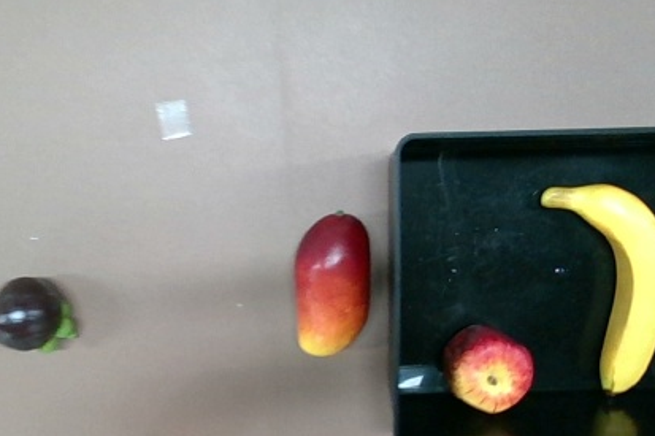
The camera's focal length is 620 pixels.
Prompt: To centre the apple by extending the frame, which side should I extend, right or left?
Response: right

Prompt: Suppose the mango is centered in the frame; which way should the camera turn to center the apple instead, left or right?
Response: right

